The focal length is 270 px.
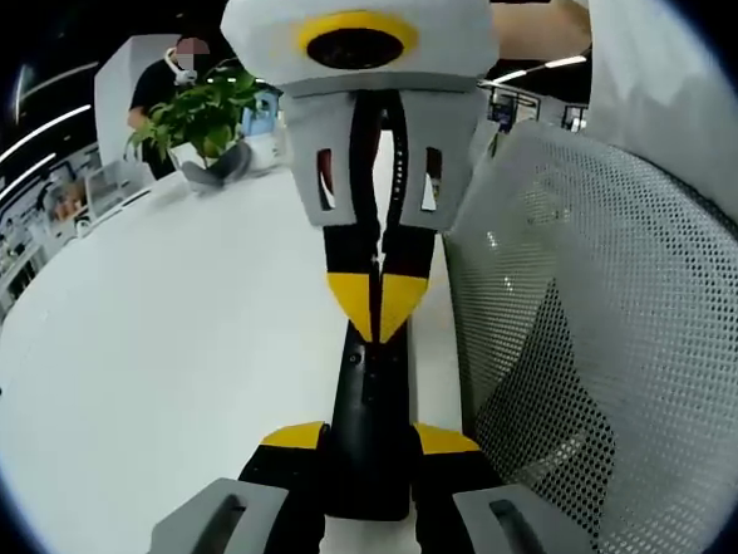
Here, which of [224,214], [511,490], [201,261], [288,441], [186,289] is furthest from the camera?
[224,214]

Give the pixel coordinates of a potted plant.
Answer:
(202, 116)

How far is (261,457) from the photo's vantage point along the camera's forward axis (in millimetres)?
70

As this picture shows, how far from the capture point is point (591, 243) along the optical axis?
0.124m

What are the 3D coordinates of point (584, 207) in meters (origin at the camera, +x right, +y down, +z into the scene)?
(0.147, -0.050, 0.134)

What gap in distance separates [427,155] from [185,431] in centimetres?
18.8

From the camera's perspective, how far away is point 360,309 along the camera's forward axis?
12.6cm

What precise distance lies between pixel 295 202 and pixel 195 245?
6.27 inches

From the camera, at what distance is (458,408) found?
127 mm

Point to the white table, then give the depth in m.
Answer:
(158, 346), 0.157 m

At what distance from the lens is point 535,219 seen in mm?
176

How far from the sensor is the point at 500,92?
3429 millimetres

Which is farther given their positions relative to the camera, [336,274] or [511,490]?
[336,274]

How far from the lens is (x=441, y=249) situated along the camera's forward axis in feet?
0.857

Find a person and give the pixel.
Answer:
[165, 82]

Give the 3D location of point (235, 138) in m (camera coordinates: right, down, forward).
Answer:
(-0.319, -0.335, 0.515)

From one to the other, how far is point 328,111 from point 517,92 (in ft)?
16.900

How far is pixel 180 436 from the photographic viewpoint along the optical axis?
10.4cm

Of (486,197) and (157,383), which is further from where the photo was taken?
(486,197)

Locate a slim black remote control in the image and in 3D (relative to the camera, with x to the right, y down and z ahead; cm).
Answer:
(372, 402), at (0.1, 5.9, 11.6)
